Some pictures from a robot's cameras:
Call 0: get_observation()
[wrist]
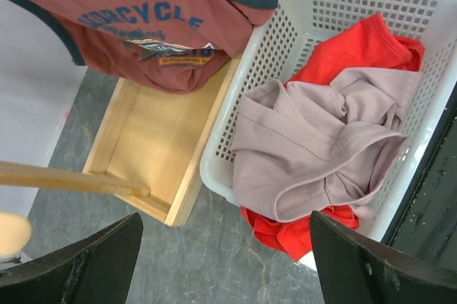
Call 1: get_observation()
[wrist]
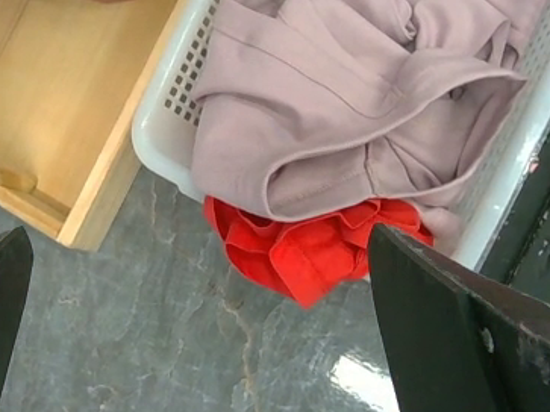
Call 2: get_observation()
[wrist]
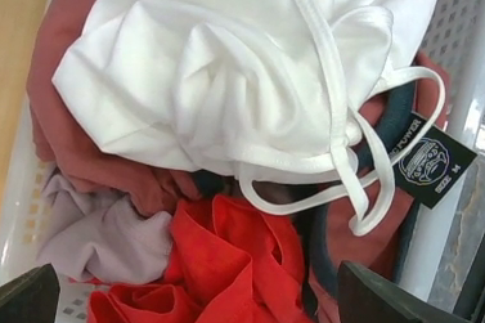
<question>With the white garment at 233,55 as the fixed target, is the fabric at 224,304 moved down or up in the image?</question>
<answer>up</answer>
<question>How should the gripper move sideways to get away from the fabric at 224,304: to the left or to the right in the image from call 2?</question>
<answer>left</answer>
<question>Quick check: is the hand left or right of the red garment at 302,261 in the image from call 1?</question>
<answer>left</answer>
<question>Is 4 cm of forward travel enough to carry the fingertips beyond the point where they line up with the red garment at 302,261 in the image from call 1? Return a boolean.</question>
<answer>false</answer>
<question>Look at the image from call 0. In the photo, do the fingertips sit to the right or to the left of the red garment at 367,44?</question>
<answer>left</answer>
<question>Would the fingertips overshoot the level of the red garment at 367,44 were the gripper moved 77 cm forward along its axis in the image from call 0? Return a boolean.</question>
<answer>true</answer>
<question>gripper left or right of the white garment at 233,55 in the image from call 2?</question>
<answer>left</answer>
